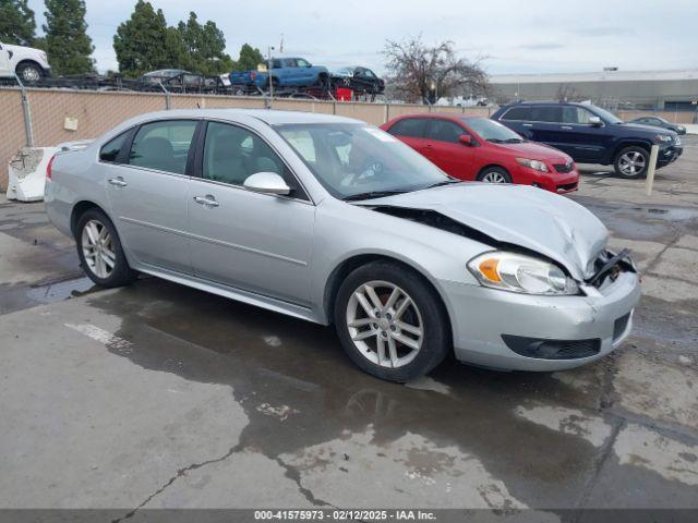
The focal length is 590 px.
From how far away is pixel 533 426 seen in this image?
3.14 meters

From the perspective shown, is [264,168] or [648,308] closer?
[264,168]

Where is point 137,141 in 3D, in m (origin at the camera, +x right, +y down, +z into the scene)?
(-1.76, -1.00, 4.89)

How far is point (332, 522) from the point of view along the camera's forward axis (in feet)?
7.89

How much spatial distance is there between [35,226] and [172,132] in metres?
4.19

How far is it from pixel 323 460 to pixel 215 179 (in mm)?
2283

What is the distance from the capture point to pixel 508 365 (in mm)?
3227

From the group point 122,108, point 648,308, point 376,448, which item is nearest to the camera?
point 376,448

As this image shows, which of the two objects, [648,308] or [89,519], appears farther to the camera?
[648,308]

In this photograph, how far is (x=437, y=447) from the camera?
294cm

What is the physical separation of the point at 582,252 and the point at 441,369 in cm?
114

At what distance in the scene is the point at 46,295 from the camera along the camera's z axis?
509 cm

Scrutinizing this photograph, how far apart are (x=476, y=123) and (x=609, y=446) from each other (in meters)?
8.38

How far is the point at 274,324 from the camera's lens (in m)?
4.52

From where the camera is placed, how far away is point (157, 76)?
87.2 feet

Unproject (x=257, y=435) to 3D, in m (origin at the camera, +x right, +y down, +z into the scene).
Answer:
(-0.47, 0.89, 3.01)

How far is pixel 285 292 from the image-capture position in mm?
3916

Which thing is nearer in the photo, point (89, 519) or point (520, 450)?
point (89, 519)

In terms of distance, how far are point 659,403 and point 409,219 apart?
1799 mm

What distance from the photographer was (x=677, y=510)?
98.3 inches

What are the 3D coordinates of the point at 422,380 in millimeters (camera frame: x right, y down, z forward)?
(455, 738, 3625)

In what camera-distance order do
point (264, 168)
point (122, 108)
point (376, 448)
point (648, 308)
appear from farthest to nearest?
point (122, 108), point (648, 308), point (264, 168), point (376, 448)

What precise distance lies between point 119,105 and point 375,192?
989 cm
